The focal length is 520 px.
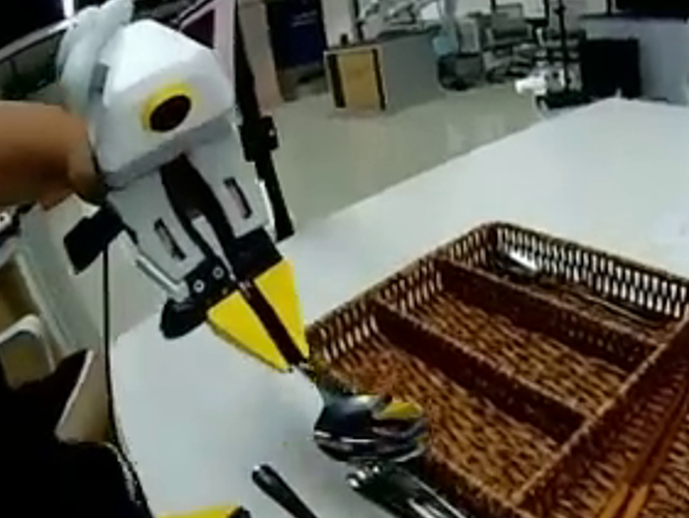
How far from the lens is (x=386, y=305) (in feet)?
1.518

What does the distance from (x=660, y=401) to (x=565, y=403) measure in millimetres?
86

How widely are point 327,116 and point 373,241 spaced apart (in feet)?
17.739

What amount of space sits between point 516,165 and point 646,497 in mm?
667

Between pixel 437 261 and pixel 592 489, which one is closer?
pixel 592 489

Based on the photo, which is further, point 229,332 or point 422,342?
point 422,342

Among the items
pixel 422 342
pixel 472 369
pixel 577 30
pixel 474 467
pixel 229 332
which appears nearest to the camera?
pixel 229 332

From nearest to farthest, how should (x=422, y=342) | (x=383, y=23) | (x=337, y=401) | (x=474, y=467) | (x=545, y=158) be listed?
1. (x=337, y=401)
2. (x=474, y=467)
3. (x=422, y=342)
4. (x=545, y=158)
5. (x=383, y=23)

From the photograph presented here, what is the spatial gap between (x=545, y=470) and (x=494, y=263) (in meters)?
0.302

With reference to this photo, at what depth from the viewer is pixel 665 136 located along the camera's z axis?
0.822 m

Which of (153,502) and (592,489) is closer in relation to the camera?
(592,489)

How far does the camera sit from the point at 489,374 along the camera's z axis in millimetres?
360

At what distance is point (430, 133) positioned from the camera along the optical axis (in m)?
4.156

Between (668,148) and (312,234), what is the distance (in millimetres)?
626

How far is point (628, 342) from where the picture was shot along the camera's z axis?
1.100 feet

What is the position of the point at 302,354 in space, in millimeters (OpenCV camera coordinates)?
(-22, 46, 257)

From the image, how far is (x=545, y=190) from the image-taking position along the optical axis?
0.721 meters

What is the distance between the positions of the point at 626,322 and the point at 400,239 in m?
0.346

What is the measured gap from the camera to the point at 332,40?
22.171ft

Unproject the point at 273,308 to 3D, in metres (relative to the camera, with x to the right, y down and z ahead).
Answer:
(-0.037, 0.024, 0.260)

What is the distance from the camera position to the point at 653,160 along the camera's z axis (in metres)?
0.734

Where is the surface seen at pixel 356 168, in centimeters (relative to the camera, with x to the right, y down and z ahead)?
(7.3, -66.4, 382.0)

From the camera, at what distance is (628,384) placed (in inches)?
11.31
